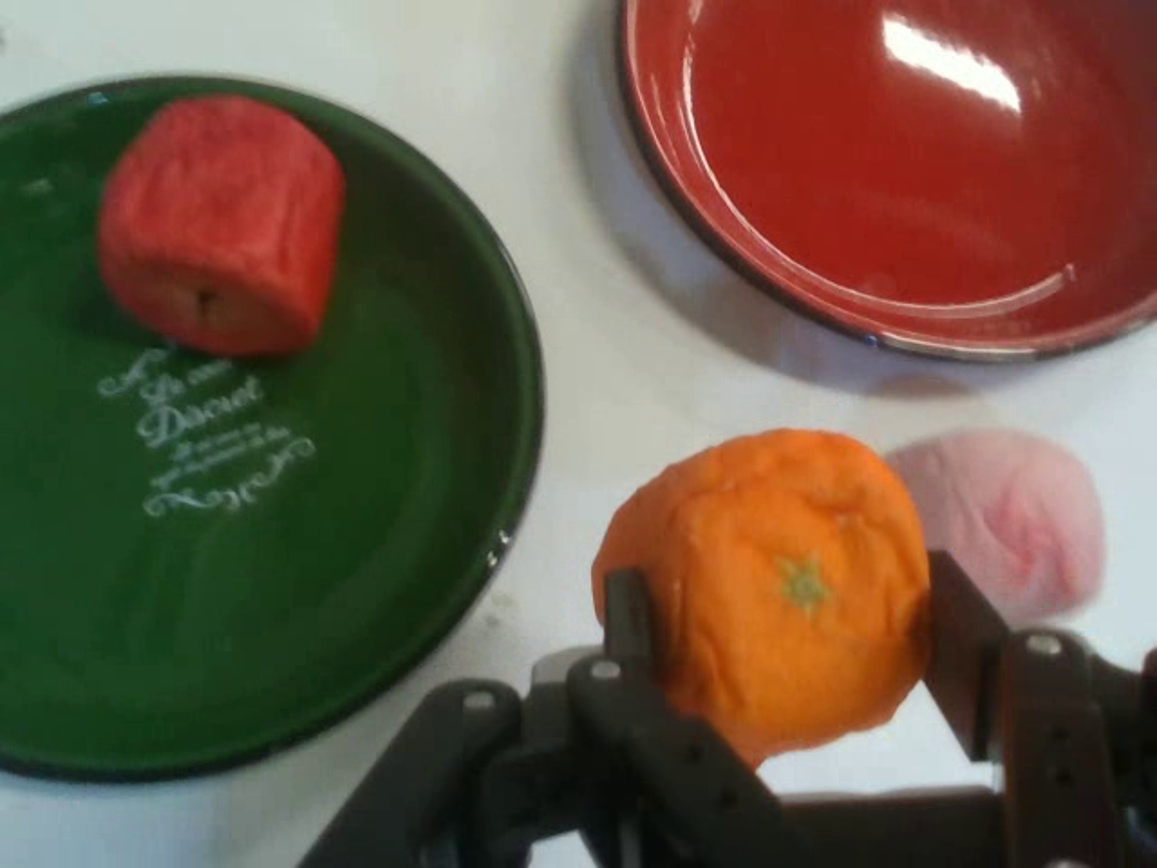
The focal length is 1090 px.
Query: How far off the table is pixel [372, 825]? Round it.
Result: 23cm
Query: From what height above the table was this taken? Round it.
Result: 35cm
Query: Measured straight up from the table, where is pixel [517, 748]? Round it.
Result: 22cm
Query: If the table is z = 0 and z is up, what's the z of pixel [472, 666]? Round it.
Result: 0cm
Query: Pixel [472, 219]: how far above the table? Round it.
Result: 3cm
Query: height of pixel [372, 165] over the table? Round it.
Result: 3cm
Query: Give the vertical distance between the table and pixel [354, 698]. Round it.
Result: 3cm
